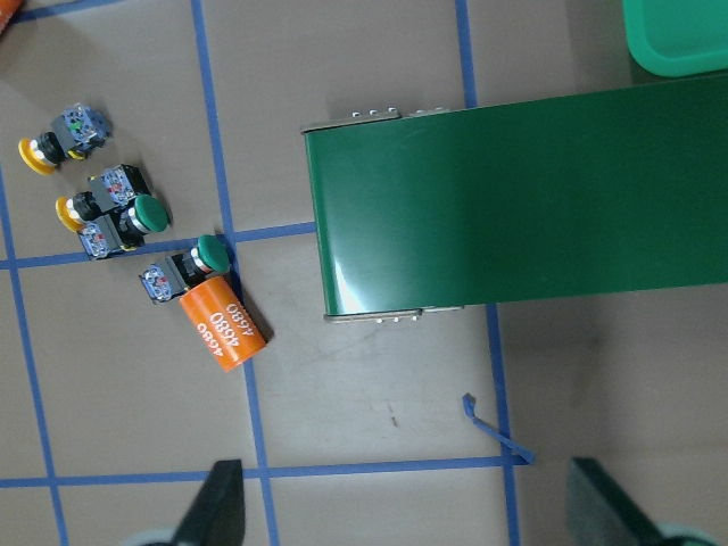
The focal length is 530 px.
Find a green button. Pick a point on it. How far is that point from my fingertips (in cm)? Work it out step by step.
Where the fingertips would meet: at (407, 464), depth ≈ 16.0 cm
Green button: at (213, 253), depth ≈ 48.6 cm
Ahead = object depth − fingertip depth = 48.6 − 16.0 = 32.6 cm
Right of the fingertips ≈ -15.5 cm
Down from the fingertips ≈ -7.6 cm
Total distance = √(ahead² + right² + down²) = √(32.6² + (-15.5)² + (-7.6)²) = 36.9 cm
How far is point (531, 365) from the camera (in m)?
0.481
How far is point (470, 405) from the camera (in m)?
0.490
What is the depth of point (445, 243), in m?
0.408
